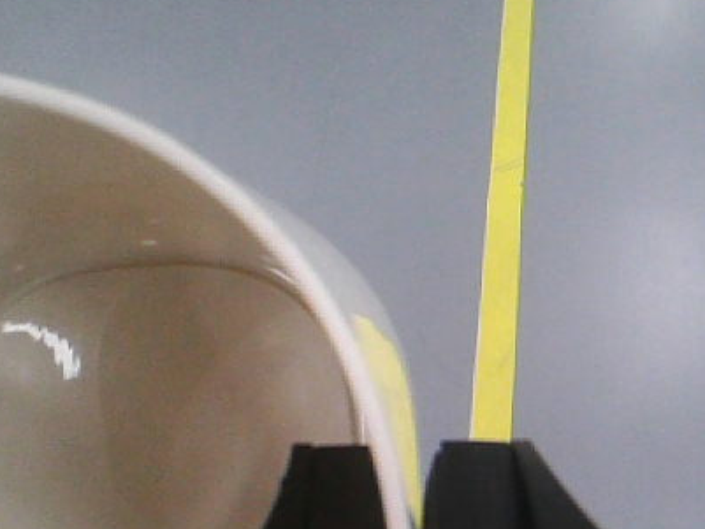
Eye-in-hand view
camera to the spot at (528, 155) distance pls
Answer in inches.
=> about 55.3 inches
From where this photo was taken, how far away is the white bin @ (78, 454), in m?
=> about 0.206 meters
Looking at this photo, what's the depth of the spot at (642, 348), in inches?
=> about 46.9 inches
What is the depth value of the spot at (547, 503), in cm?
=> about 9.8 centimeters
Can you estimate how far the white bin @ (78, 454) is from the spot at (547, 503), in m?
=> about 0.138 meters
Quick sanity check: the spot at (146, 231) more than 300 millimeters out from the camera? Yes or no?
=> no
